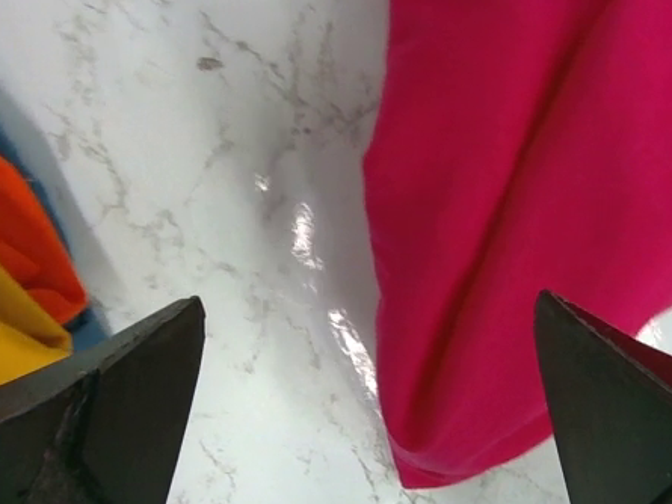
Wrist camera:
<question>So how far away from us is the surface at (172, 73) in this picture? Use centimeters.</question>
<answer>25.2 cm</answer>
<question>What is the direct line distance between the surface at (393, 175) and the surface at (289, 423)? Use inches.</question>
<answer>5.8 in</answer>
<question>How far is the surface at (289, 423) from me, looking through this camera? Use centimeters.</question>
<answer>28.6 cm</answer>
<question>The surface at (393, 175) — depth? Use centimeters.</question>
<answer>19.1 cm</answer>
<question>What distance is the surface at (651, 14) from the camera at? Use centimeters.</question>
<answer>16.2 cm</answer>
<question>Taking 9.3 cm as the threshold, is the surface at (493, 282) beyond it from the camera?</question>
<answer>yes</answer>
